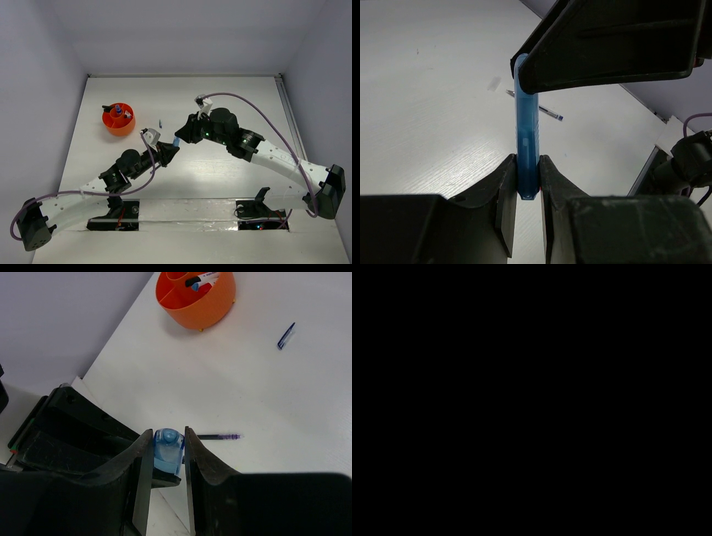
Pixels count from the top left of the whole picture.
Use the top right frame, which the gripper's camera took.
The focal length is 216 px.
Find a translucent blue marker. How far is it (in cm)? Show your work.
Pixel: (527, 137)
Edges: (515, 126), (538, 126)
Span in the image = 538 - 515 = 23 px
Real span ≈ 1.2 cm
Distance from the camera = focal length · real span / span in the image = 216 · 1.2 / 23 = 11.3 cm
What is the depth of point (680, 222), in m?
0.032
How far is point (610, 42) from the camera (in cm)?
9.8
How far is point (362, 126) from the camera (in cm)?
31.7
